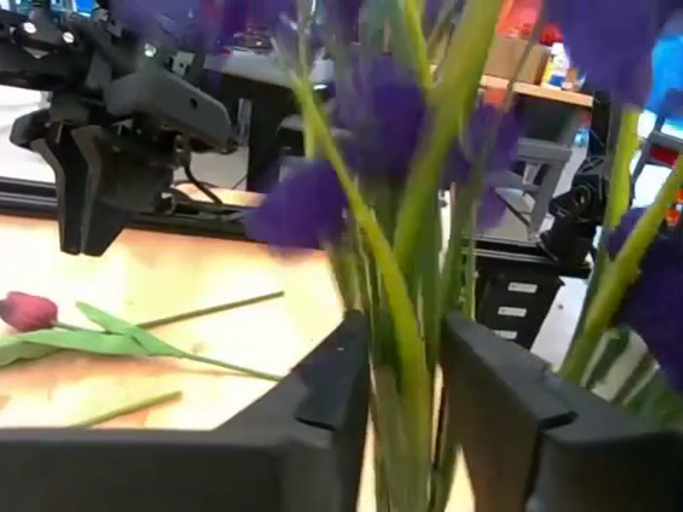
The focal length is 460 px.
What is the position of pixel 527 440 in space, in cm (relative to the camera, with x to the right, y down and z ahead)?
(2.5, 2.5, 6.1)

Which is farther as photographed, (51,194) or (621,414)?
(51,194)

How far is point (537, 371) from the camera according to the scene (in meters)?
0.07

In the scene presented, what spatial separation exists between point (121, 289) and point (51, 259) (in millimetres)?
94

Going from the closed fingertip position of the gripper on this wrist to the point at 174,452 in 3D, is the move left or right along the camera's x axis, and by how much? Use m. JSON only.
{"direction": "left", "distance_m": 0.028}

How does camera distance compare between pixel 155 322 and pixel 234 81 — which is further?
pixel 234 81

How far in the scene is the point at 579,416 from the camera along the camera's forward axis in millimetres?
59

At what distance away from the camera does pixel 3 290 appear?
434mm

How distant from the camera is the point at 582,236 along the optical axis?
25.82 inches

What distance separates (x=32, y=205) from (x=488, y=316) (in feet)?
2.05

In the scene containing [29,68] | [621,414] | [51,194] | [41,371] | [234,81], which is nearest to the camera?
[621,414]

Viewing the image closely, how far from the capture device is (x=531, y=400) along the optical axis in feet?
0.21

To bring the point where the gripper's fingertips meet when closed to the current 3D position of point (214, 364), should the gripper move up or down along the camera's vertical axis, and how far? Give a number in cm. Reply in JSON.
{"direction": "down", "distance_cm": 7.1}

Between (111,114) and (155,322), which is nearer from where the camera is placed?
(111,114)

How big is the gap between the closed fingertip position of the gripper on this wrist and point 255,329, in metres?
0.35

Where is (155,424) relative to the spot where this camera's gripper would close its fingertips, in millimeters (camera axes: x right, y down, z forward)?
(-146, 98, 219)

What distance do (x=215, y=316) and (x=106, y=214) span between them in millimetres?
175

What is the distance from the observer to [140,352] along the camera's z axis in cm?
38.8

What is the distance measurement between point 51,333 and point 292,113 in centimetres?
73.8

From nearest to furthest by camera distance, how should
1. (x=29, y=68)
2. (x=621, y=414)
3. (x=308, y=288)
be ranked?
(x=621, y=414) < (x=29, y=68) < (x=308, y=288)

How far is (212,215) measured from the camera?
620 mm

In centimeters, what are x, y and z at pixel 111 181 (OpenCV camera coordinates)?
(-14.5, -4.7, 29.7)

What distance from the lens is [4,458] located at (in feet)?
0.12

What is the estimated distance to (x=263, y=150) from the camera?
103.3 cm

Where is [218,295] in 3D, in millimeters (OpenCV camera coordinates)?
(-127, 41, 484)

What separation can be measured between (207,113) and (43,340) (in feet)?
0.77
